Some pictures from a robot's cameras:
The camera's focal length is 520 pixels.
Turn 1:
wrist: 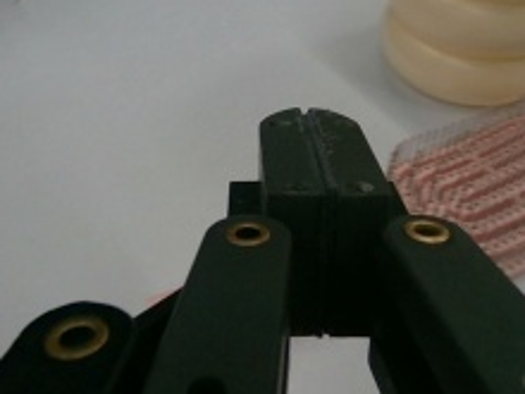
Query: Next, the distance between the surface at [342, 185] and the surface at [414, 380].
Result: 3.1 centimetres
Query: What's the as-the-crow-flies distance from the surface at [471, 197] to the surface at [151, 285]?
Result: 15.0 centimetres
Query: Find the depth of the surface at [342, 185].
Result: 8.5 centimetres
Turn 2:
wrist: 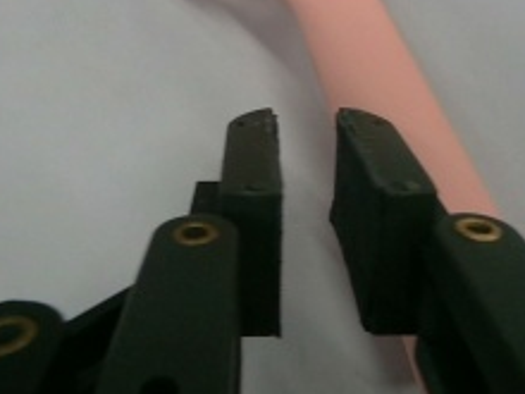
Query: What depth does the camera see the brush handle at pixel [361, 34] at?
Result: 10.7 centimetres
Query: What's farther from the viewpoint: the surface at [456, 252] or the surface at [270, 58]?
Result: the surface at [270, 58]
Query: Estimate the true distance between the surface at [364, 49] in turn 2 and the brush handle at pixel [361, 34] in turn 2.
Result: 0.3 centimetres
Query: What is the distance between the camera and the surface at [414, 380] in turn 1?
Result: 7.2 centimetres
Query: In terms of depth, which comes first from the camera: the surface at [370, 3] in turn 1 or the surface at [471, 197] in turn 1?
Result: the surface at [471, 197] in turn 1
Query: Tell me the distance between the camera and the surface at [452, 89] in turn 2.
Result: 13.8 centimetres
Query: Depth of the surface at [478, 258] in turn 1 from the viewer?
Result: 7.0 centimetres
